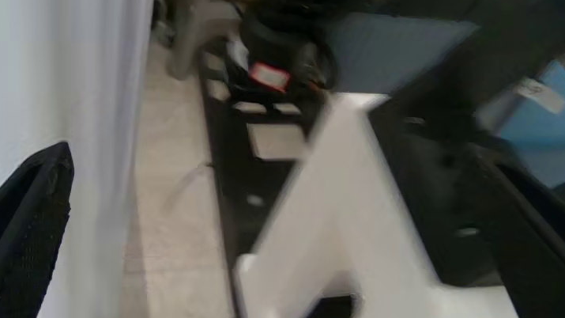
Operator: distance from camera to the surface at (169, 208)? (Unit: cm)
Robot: 161 centimetres
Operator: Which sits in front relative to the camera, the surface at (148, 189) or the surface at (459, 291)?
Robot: The surface at (459, 291)
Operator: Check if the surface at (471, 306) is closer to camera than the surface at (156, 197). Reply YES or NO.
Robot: YES
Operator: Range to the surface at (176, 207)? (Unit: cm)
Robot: 162 centimetres
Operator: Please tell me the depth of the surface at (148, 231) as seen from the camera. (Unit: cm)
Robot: 152 centimetres
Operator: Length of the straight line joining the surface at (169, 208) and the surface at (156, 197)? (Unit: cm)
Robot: 6 centimetres
